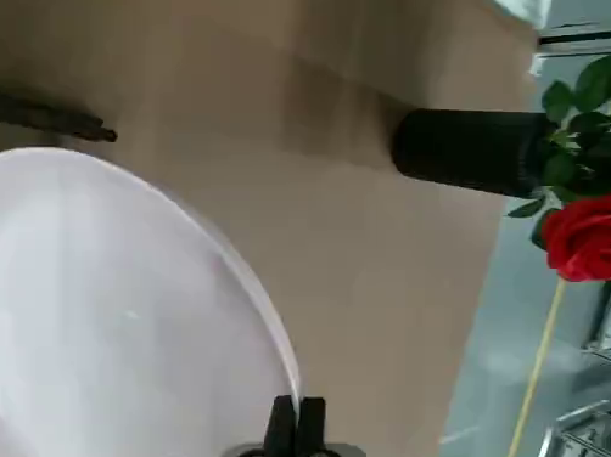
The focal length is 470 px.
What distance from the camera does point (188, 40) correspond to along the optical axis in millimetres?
448

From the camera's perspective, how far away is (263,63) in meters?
0.50

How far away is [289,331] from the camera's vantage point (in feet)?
1.96

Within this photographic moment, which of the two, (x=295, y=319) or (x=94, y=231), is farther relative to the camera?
(x=295, y=319)

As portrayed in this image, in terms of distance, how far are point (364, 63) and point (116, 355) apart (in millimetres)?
482

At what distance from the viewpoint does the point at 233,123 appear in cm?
49.2

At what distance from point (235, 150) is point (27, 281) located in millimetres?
332

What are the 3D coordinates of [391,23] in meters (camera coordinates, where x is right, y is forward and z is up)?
(0.106, 0.586, 0.252)

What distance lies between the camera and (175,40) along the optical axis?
0.44 metres

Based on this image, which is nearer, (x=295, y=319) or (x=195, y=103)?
(x=195, y=103)

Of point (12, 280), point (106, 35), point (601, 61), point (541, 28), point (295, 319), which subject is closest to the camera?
point (12, 280)

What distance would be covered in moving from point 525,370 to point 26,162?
2.90 m

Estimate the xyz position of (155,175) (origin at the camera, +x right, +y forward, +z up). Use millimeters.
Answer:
(-142, 457, 50)

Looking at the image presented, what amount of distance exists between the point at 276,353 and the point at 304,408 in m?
0.02

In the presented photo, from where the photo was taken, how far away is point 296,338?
23.91 inches

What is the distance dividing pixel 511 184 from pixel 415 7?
0.872 ft

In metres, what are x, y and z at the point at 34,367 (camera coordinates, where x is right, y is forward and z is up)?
(-0.112, 0.197, -0.058)

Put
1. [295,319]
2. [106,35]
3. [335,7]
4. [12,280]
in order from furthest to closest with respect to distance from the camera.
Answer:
1. [295,319]
2. [335,7]
3. [106,35]
4. [12,280]

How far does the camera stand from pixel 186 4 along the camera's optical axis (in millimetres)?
441

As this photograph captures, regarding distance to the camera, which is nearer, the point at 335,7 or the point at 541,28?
the point at 335,7

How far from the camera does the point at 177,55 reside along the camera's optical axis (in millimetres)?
445

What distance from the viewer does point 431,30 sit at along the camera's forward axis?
0.63 metres

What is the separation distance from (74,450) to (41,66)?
31.0 cm
